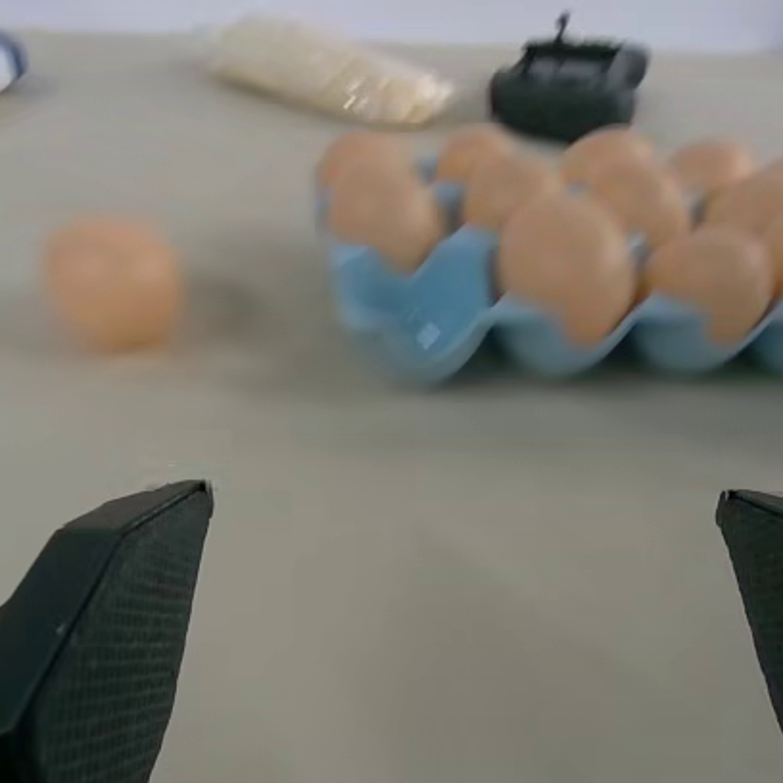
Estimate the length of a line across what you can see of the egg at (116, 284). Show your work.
Actual size ≈ 4.2 cm
Edges: (43, 284), (183, 284)
Size in the image = 183 − 43 = 140 px
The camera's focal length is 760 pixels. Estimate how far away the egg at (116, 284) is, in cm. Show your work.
Distance = focal length × actual size ÷ size in the image = 760 × 4.2 ÷ 140 = 22.8 cm
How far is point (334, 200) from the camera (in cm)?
25.6
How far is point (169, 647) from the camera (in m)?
0.086
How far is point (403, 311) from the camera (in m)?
0.233
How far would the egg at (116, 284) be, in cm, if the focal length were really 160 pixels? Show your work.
Distance = focal length × actual size ÷ size in the image = 160 × 4.2 ÷ 140 = 4.8 cm
